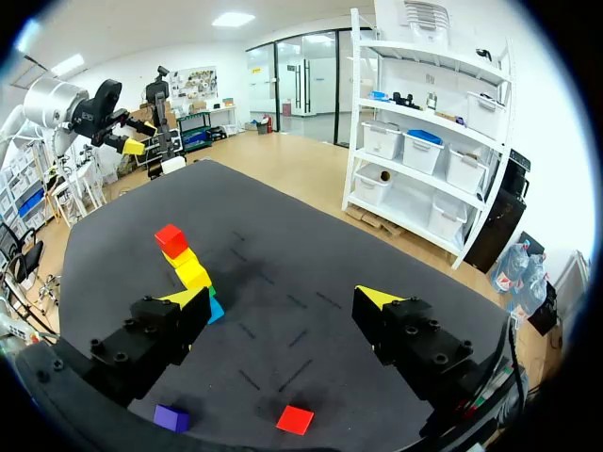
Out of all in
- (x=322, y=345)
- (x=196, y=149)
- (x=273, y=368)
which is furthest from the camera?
(x=196, y=149)

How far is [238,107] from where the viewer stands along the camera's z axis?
3974 mm

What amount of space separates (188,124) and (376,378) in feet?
14.207

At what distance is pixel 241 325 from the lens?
24.5 cm

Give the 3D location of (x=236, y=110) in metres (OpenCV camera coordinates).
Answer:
(-1.196, -2.484, 3.964)

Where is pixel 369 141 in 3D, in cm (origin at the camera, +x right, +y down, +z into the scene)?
(59.6, -56.9, 129.8)

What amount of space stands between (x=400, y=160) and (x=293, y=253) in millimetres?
1288

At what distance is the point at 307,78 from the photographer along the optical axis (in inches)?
120.25

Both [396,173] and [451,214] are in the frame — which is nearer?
[451,214]

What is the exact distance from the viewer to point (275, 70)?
10.722 ft

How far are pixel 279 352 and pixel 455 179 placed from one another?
1.409 metres

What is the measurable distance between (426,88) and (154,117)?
9.518 ft

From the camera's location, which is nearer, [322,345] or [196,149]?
[322,345]

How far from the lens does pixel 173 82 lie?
2623 mm

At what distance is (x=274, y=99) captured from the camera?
372.3 cm

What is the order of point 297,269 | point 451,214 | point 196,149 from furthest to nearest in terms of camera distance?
point 196,149 → point 451,214 → point 297,269

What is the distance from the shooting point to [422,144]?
1008 millimetres

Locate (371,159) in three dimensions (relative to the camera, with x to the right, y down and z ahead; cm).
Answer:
(61.4, -44.0, 133.6)

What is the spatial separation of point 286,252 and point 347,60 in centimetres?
340.5

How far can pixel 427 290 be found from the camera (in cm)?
27.1

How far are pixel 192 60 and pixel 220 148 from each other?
6.715ft

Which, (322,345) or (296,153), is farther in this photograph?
(296,153)

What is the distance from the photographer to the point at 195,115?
10.371 feet
